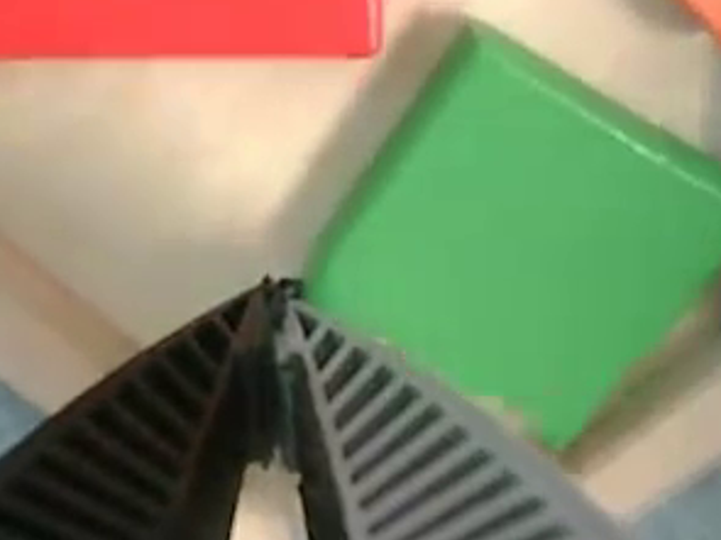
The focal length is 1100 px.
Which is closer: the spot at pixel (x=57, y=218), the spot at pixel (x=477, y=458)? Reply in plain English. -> Of the two, the spot at pixel (x=57, y=218) and the spot at pixel (x=477, y=458), the one nearest the camera is the spot at pixel (x=477, y=458).
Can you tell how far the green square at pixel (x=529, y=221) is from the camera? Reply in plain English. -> The distance from the camera to the green square at pixel (x=529, y=221) is 11.6 centimetres.
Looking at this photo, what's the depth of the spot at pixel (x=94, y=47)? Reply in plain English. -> The spot at pixel (x=94, y=47) is at a depth of 10.9 centimetres.
